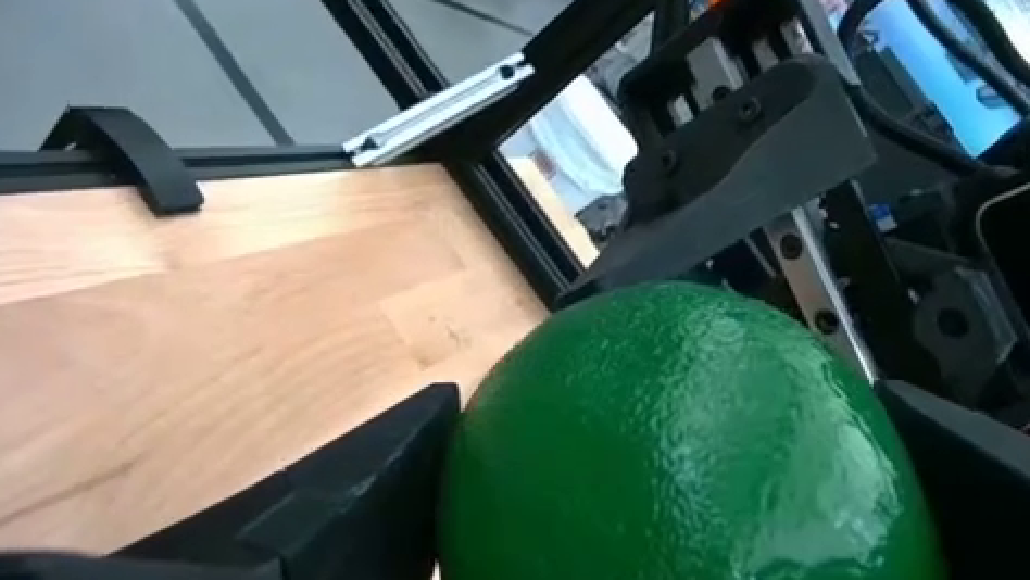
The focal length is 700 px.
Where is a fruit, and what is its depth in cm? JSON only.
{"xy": [685, 526], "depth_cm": 6.9}
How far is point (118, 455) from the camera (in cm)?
23.2
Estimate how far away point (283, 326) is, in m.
0.323
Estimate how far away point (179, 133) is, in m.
1.484
